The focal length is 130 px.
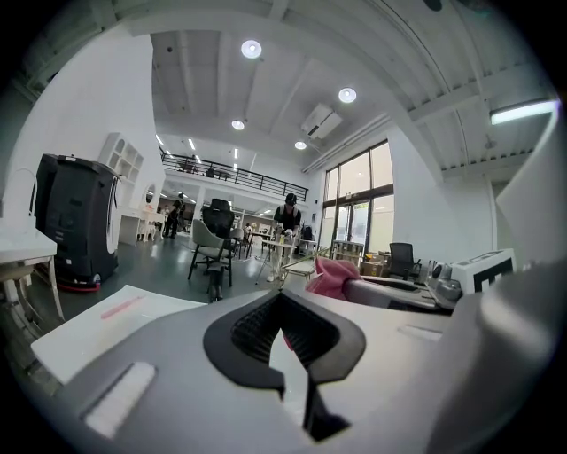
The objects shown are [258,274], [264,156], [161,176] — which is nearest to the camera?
[258,274]

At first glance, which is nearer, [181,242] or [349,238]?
[181,242]

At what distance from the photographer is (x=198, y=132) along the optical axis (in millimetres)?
4954

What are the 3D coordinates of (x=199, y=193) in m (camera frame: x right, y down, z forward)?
(-3.280, -1.265, 5.061)

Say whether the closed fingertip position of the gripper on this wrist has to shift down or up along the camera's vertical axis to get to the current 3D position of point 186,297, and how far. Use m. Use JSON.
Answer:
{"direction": "down", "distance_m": 0.664}

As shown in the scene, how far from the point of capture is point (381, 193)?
3.39 meters

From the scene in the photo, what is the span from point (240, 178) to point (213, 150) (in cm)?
230.9

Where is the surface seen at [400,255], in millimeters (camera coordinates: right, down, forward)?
(2149, 564, 1847)

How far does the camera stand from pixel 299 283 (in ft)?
7.34

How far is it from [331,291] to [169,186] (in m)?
7.02

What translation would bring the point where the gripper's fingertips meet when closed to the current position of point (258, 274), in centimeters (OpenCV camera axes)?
(-36.9, 85.7, 219.5)

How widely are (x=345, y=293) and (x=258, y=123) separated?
7.00 meters

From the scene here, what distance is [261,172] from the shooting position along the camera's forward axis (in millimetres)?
6509

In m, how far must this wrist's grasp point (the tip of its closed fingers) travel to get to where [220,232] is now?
1.96

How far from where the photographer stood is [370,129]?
128.36 inches

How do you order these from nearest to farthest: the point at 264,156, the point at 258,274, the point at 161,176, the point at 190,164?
the point at 258,274 → the point at 161,176 → the point at 190,164 → the point at 264,156

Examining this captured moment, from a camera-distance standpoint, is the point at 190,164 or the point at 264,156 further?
the point at 264,156

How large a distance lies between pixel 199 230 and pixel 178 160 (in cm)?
603.9

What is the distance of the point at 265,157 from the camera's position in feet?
20.55

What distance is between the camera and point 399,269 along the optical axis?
185.3cm

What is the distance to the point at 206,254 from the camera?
4.692ft

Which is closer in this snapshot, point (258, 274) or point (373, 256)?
point (258, 274)

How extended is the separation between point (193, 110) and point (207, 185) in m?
3.77

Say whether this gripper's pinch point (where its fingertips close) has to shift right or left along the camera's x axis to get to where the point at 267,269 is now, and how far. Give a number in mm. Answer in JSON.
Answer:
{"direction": "left", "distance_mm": 244}

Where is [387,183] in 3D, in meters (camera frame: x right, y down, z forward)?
(3.242, -1.214, 3.225)

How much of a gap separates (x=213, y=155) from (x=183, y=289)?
23.630 ft

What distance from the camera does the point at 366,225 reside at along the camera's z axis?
3.82 metres
